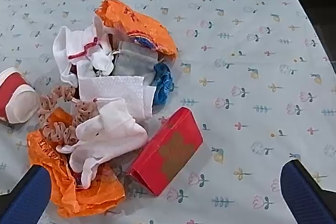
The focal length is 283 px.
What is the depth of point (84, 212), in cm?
27.7
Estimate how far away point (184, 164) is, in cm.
32.4
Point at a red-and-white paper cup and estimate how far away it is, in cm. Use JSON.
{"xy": [8, 98], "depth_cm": 36.0}
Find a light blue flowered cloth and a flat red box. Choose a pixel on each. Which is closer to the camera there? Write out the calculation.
Light blue flowered cloth: pixel (254, 58), depth ≈ 40.9 cm
Flat red box: pixel (167, 150), depth ≈ 30.0 cm
Compare the depths: 30.0 < 40.9
Closer: flat red box
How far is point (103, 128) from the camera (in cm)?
29.5
